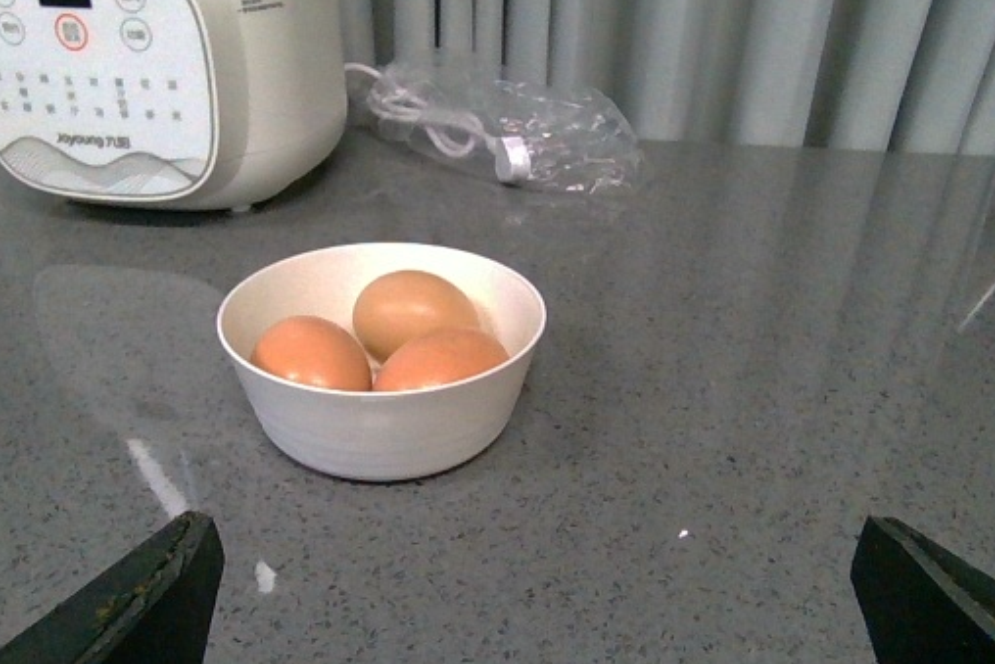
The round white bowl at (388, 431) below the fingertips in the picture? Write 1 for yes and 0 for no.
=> 0
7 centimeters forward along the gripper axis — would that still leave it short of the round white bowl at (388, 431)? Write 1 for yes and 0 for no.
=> 1
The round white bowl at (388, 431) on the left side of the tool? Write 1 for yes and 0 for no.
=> 1
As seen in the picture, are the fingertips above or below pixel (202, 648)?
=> above
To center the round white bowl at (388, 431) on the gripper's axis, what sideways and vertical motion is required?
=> 3.1 centimeters left and 7.4 centimeters down
